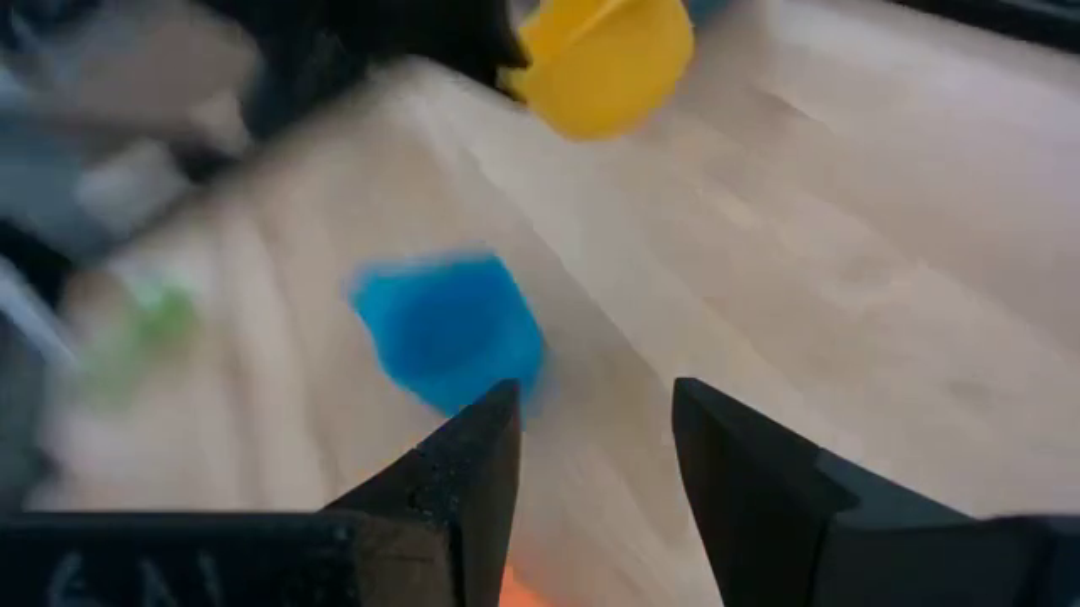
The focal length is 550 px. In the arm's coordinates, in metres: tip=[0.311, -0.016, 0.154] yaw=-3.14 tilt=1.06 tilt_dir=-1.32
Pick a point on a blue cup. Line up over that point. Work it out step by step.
Blue cup: pixel (444, 312)
Where the gripper would land: (725, 567)
Gap right in the picture ~ -0.115 m
Gap up in the picture ~ 0.124 m
Picture right, in the arm's axes = (cos(yaw), sin(yaw)) = (cos(-3.14), sin(-3.14)) = (-1.000, -0.002)
Picture up, in the arm's axes = (-sin(yaw), cos(yaw)) = (0.002, -1.000)
Move = gap right * picture right + gap up * picture up = -0.115 * (-1.000, -0.002) + 0.124 * (0.002, -1.000) = (0.115, -0.124) m
Target = tip + move = (0.311, -0.016) + (0.115, -0.124) = (0.426, -0.140) m
Distance to move = sqrt(0.115**2 + (-0.124)**2) = 0.169 m
Lined up before the move (within 0.02 m)? 0.169 >= 0.02, so no
